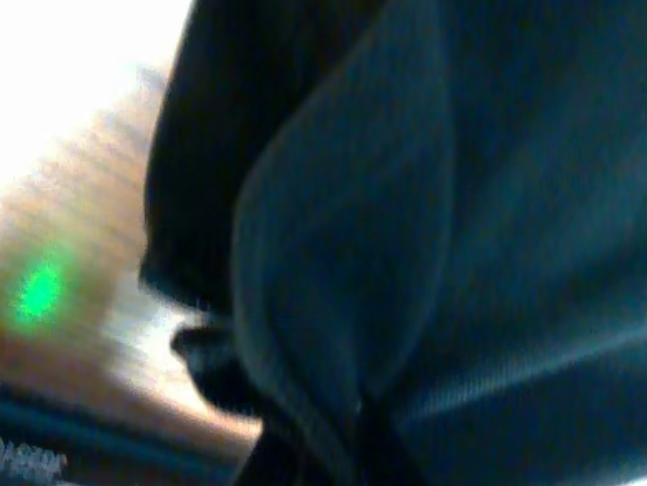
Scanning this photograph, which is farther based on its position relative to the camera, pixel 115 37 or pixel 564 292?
pixel 564 292

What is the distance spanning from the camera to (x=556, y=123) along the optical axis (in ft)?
0.400

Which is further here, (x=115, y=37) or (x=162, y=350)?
(x=162, y=350)

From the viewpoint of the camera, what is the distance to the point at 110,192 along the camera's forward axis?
0.428 feet

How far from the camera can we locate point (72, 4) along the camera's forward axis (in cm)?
9.9

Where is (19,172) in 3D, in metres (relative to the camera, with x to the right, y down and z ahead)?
(-0.070, -0.016, 0.124)

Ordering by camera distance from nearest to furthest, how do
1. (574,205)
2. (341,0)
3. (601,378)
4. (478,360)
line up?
(341,0) → (574,205) → (478,360) → (601,378)

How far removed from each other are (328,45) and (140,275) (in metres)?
0.083

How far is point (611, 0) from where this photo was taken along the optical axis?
0.104 m

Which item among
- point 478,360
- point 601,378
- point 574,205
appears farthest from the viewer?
point 601,378

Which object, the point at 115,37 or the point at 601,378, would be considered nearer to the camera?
the point at 115,37

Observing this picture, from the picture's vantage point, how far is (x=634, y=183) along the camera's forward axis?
0.137 m

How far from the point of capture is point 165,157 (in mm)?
120

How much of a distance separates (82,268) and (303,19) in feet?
0.301

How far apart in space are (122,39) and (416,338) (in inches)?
4.20

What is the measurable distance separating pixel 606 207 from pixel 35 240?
14.9 centimetres

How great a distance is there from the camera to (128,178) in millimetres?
128

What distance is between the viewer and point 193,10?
10.1 centimetres

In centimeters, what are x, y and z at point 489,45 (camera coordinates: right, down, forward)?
(3.4, -4.0, 10.8)

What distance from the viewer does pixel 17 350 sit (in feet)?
0.559

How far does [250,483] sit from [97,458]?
15.0cm

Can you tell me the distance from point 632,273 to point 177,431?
173 millimetres

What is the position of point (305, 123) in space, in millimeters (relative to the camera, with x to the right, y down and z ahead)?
(-4, -25, 112)
